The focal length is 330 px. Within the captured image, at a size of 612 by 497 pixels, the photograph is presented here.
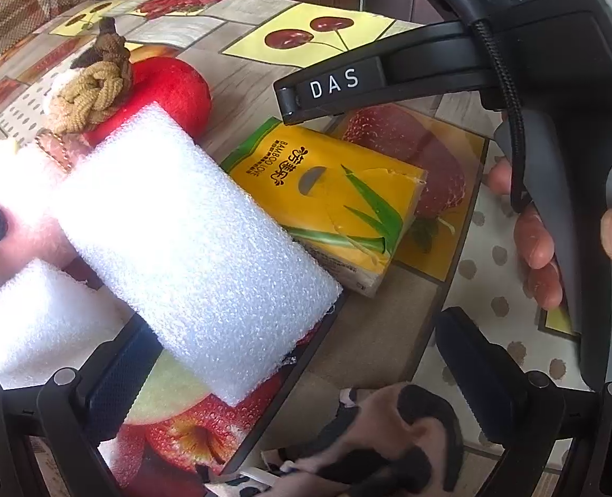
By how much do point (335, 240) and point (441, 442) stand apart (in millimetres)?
78

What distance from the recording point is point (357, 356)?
111mm

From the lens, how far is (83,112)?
0.323 ft

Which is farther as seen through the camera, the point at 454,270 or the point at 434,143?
the point at 434,143

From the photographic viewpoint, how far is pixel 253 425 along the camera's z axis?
99 mm

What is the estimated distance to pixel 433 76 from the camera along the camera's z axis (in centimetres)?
7.4

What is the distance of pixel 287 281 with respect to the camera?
0.099 m

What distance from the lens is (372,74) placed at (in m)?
0.085

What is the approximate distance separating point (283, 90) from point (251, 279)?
7.2 cm

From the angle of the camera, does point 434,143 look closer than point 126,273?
No

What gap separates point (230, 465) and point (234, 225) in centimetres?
8.2

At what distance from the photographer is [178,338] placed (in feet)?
0.303

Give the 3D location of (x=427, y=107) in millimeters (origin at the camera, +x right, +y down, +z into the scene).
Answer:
(75, -85, 176)

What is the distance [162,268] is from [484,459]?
129mm

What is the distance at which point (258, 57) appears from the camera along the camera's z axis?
0.208m

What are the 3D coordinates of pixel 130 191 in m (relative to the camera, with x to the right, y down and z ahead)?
(-0.056, -0.017, 0.091)

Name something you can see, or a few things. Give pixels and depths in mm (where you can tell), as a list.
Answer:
- large white foam block (194, 257): 93 mm
- yellow tissue pack (332, 199): 109 mm
- red plush apple (179, 94): 124 mm
- spotted cloth (353, 478): 81 mm
- worktop (374, 341): 113 mm
- tan knotted rope (94, 88)
